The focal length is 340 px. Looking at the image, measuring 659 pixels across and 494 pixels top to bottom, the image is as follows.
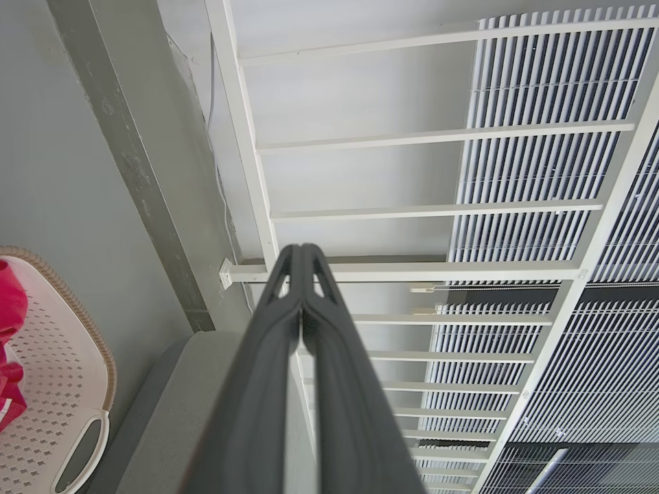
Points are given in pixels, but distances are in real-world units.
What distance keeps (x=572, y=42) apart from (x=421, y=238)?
0.637m

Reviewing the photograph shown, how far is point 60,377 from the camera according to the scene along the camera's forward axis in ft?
1.417

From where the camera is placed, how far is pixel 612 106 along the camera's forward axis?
0.772 meters

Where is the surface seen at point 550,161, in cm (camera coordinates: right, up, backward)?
(51.4, 20.1, -82.8)

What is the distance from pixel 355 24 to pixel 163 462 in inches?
39.40

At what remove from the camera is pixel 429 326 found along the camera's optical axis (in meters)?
1.296

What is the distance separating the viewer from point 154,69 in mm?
658

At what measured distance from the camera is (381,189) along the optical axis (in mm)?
1095

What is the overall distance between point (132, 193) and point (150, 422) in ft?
1.511

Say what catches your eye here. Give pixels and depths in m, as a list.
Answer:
- basket (75,357): 0.428 m

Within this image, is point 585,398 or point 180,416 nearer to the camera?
point 180,416

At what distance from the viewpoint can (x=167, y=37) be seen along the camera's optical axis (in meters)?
0.721

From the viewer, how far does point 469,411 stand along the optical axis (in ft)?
4.458

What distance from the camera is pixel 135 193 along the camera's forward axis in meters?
0.679

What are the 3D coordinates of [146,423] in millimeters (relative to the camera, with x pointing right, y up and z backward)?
(-329, -322, -571)

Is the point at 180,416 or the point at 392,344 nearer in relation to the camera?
the point at 180,416

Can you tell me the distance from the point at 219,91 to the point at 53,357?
74.8cm

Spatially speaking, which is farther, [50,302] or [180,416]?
[180,416]
